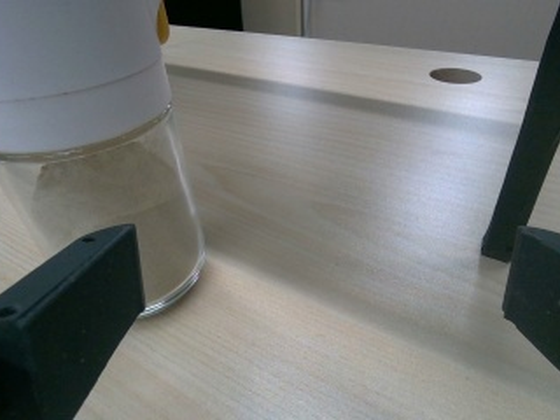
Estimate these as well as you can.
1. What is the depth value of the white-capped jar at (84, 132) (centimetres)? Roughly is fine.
16 centimetres
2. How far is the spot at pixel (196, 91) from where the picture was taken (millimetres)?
489 millimetres
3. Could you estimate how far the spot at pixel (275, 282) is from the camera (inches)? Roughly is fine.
9 inches
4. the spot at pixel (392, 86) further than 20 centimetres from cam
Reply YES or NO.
YES
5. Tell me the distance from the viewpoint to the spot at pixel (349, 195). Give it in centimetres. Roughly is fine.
30 centimetres
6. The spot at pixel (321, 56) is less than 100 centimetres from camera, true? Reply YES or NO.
YES
